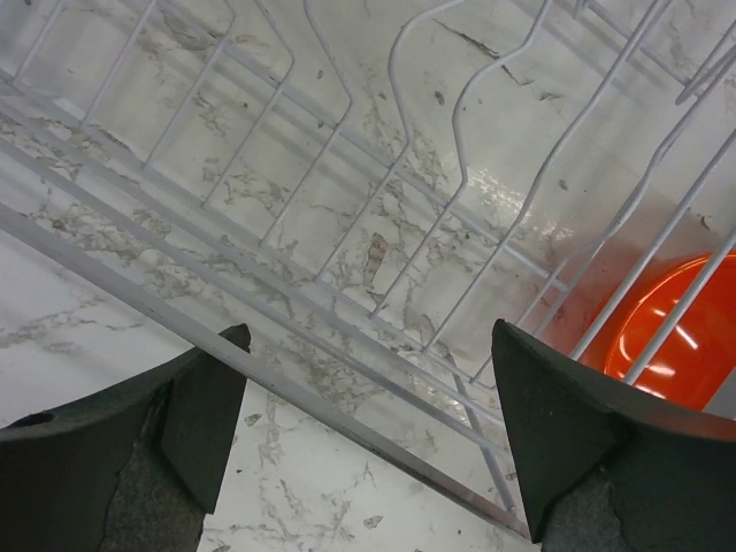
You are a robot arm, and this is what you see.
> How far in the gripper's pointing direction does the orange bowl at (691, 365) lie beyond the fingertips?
About 2.9cm
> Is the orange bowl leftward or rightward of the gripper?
Right
